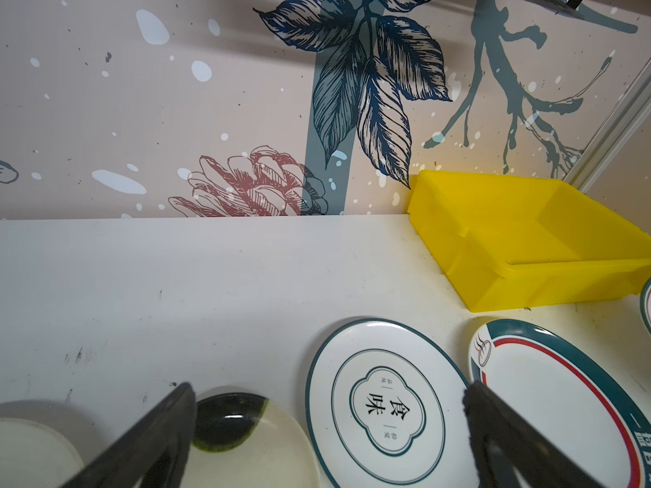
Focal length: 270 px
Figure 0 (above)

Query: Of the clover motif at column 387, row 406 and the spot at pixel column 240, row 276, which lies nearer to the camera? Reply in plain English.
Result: The closer one is the clover motif at column 387, row 406.
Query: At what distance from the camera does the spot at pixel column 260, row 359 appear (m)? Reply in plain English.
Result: It's roughly 0.303m from the lens.
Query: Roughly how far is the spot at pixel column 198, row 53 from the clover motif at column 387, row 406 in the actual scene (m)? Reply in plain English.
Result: Straight line: 0.450m.
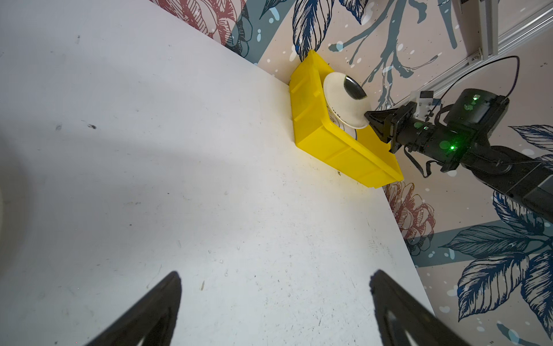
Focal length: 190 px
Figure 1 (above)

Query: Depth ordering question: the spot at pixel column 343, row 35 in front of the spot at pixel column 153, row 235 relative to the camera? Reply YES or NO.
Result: NO.
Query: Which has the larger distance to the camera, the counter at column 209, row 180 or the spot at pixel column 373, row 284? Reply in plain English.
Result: The counter at column 209, row 180 is further.
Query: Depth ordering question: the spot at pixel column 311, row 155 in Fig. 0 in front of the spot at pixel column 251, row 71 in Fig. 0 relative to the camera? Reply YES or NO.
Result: NO.
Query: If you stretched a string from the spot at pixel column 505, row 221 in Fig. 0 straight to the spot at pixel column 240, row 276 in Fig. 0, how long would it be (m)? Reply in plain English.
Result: Straight line: 0.568m.
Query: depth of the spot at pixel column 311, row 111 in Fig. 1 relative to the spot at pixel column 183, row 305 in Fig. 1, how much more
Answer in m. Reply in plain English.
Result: 0.231m farther.
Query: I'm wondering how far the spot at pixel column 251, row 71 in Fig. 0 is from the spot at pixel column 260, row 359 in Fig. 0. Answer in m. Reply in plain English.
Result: The distance is about 0.347m.
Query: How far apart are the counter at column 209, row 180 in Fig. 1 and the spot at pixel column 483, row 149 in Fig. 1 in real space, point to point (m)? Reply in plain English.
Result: My estimate is 0.437m.
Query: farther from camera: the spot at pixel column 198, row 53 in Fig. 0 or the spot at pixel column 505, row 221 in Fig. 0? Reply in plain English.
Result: The spot at pixel column 505, row 221 in Fig. 0 is further away.
